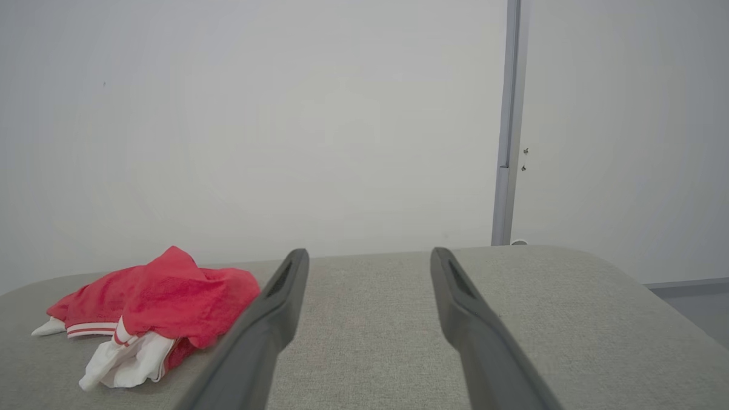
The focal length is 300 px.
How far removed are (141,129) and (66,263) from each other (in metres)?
0.413

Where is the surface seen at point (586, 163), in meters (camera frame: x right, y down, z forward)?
(0.510, -0.094, 0.686)

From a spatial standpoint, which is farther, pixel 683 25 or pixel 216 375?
pixel 683 25

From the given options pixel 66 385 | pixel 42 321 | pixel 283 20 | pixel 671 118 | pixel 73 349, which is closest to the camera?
pixel 66 385

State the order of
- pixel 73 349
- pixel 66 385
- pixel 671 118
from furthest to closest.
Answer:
pixel 671 118 → pixel 73 349 → pixel 66 385

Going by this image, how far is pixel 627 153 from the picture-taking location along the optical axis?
0.676 m

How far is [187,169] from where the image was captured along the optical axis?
63.3 cm

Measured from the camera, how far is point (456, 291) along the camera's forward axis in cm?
8.7

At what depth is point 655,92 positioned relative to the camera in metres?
0.630

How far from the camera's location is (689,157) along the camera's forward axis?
2.219 ft

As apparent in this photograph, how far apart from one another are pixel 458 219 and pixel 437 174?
0.114 m

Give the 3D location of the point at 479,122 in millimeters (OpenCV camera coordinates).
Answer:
(228, -165, 601)

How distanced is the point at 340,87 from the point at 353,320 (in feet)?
1.418

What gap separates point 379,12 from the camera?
54.1 centimetres

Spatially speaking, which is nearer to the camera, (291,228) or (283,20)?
(283,20)

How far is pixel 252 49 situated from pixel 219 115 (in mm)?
144

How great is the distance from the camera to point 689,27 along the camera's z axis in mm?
584

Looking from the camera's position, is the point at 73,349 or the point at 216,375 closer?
the point at 216,375

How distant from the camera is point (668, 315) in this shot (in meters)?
0.325

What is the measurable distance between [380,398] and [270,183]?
1.608ft

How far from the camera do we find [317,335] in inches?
12.93

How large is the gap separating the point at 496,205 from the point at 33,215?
3.528 ft

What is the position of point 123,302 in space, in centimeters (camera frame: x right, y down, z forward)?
(-29.3, 11.9, 35.7)
